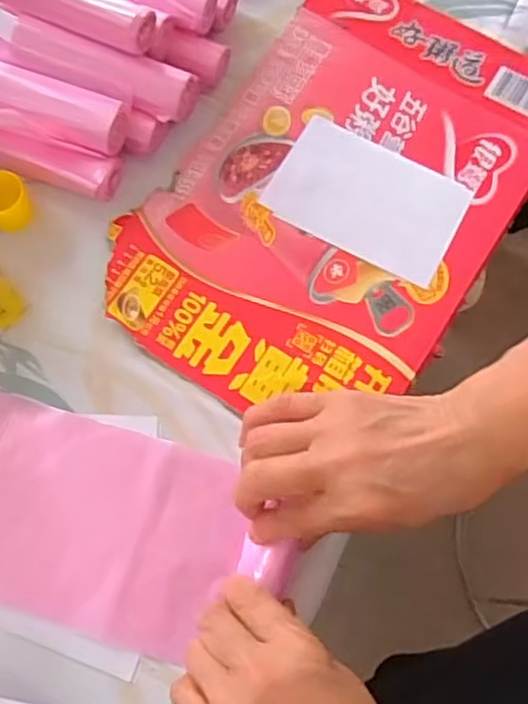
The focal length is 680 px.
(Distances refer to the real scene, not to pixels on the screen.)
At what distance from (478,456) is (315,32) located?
322 mm

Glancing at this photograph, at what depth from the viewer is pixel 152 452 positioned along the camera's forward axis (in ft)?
1.292

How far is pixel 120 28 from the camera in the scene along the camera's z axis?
41.0 centimetres

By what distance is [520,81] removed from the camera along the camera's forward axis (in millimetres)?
489

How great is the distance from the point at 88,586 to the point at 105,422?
0.095 m

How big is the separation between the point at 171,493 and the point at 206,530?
0.029 metres

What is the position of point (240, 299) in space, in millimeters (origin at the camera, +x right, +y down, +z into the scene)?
(-16, -33, 426)

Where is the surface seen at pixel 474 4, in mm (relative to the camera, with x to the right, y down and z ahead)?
(146, -245, 507)

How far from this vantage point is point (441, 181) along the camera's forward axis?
0.465 metres

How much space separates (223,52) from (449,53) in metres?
0.159

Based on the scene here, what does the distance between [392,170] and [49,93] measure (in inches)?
8.96

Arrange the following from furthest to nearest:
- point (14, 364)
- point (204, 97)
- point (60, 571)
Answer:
1. point (204, 97)
2. point (14, 364)
3. point (60, 571)

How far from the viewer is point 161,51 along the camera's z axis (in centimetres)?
44.5

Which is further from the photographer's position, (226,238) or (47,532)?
(226,238)

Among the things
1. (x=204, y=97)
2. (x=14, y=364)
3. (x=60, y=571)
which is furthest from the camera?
(x=204, y=97)

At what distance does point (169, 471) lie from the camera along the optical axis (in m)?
0.392

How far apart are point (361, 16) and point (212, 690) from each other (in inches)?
17.39

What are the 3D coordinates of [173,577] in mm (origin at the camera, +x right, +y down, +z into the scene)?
(-51, 127, 373)

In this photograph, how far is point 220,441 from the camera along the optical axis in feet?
1.310

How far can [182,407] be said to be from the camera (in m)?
0.405

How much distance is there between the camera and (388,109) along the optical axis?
1.559 ft

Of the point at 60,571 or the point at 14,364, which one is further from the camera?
the point at 14,364

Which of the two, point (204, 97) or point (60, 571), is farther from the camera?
point (204, 97)
